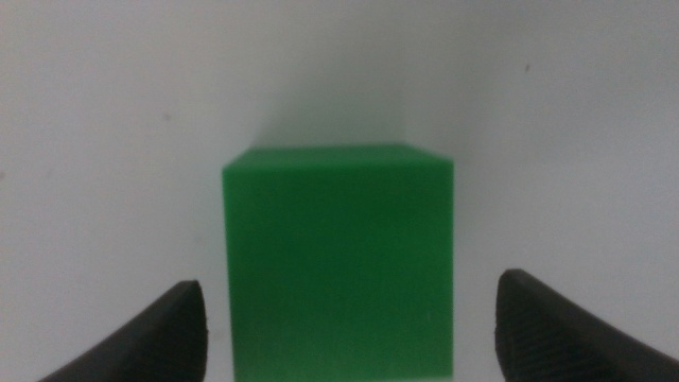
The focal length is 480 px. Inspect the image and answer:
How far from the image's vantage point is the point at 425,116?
0.523 ft

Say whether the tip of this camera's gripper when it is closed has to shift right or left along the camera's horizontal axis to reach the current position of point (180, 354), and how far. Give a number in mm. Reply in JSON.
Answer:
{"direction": "left", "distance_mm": 38}

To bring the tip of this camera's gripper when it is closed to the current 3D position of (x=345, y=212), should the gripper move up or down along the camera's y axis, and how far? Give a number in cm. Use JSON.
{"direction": "up", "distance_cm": 2.4}

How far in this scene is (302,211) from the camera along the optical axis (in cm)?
10.4

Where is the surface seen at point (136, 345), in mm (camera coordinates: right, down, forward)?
(-37, 27, 86)

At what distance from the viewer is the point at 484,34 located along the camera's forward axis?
0.157 metres

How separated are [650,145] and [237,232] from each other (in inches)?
5.68

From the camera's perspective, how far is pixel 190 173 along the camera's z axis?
0.512ft

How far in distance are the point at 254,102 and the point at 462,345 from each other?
11.0 centimetres

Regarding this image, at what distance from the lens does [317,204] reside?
104mm

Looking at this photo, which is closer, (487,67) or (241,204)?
(241,204)

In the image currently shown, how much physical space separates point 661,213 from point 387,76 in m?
0.107

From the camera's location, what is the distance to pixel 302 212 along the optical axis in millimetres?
105

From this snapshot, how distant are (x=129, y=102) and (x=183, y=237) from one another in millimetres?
46

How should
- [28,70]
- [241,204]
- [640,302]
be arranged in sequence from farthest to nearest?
[640,302], [28,70], [241,204]

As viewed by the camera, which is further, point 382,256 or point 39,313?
point 39,313

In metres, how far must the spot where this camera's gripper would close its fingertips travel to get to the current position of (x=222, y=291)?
0.062

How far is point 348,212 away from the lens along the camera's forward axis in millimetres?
105

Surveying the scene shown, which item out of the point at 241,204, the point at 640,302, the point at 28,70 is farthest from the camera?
the point at 640,302

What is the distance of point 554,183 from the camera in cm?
16.5

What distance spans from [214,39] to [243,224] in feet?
0.247

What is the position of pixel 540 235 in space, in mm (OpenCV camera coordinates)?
(68, 14, 167)

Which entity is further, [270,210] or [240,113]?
[240,113]

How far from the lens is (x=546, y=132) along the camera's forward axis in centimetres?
16.3

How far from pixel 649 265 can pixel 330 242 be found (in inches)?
5.10

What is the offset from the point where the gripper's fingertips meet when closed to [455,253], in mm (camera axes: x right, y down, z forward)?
(34, -8, 47)

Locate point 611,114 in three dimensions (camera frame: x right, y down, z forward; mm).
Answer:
(90, -27, 163)
